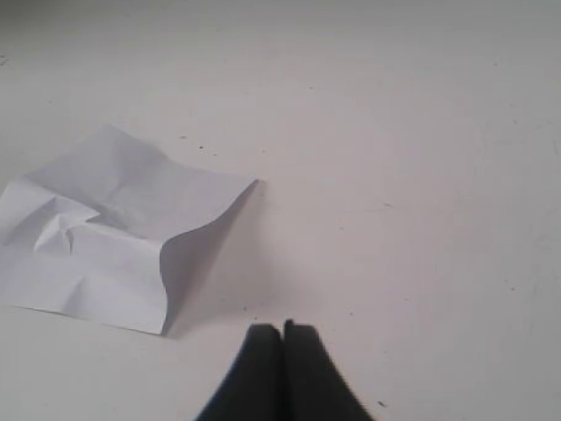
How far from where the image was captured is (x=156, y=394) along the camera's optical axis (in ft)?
0.843

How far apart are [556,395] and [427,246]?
0.093 m

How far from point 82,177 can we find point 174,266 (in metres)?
0.092

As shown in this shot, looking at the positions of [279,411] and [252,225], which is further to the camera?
[252,225]

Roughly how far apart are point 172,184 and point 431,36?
0.853 feet

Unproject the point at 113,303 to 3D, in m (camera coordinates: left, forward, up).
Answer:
(0.079, 0.285, -0.044)

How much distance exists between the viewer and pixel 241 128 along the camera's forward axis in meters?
0.394

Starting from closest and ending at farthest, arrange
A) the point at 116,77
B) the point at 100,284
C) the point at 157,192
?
the point at 100,284 < the point at 157,192 < the point at 116,77

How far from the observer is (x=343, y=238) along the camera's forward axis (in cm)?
32.1

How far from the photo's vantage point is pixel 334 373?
0.316 ft

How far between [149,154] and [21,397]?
16.2 centimetres

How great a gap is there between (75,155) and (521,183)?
0.260m

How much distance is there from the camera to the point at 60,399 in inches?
10.06

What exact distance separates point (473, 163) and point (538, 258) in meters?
0.079

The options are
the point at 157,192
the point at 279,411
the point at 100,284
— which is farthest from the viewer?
the point at 157,192

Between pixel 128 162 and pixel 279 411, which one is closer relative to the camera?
pixel 279 411

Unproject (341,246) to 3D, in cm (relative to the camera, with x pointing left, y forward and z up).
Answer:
(-3.2, 31.8, -1.9)

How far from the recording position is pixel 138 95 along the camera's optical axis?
423mm

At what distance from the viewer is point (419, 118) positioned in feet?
1.323

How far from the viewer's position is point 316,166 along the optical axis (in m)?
0.366

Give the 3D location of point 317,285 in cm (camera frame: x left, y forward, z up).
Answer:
(-1.8, 29.8, -3.7)

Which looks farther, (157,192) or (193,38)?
(193,38)

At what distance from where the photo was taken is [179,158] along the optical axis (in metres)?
0.370
